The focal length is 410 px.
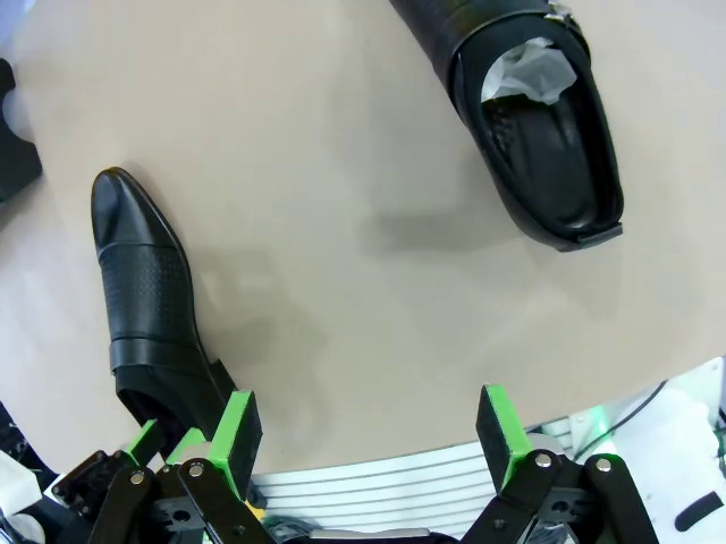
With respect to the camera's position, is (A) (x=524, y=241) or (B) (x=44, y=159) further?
(B) (x=44, y=159)

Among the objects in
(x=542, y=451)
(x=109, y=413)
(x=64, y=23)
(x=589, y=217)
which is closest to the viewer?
(x=542, y=451)

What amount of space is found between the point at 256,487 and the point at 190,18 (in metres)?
0.681

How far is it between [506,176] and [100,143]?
34.1cm

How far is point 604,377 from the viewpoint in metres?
0.304

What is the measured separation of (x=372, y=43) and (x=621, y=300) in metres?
0.264

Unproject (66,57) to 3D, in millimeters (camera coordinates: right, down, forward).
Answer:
(-289, -218, 282)

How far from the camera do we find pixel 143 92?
0.285 m

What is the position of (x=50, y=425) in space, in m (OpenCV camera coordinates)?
(-0.508, 0.235, 0.503)

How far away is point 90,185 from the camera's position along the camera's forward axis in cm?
32.6

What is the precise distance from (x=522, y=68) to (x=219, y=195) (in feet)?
0.774

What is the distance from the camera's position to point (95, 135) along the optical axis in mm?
307

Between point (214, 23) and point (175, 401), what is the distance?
29.4 cm

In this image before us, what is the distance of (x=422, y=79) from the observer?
0.251 meters

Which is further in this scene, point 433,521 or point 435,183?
point 433,521

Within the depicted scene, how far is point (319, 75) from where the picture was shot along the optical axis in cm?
26.1

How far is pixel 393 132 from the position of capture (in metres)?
0.267

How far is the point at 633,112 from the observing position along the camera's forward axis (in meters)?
0.228

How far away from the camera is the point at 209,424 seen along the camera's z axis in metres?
0.313

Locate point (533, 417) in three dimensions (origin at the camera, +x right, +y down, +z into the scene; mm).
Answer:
(151, 120, 330)

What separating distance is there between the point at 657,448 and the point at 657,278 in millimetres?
247

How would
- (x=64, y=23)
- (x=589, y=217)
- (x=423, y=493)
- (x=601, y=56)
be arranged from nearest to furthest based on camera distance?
1. (x=589, y=217)
2. (x=601, y=56)
3. (x=64, y=23)
4. (x=423, y=493)

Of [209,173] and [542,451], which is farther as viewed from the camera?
[209,173]
